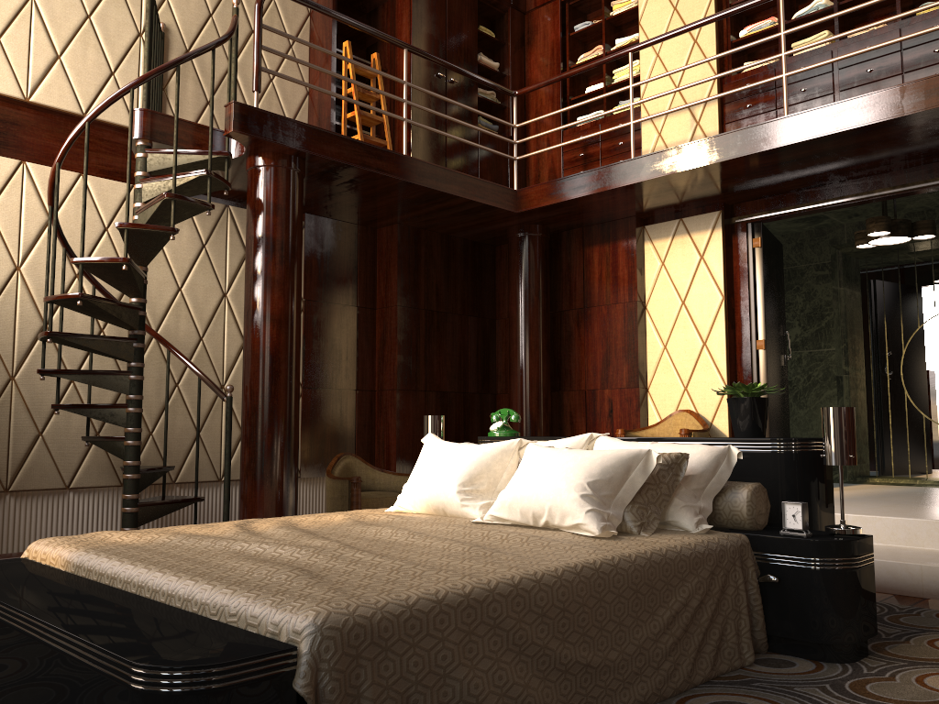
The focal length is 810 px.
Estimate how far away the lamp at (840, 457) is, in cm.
253.3
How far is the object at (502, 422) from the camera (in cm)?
381.3
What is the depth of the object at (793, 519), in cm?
250.0
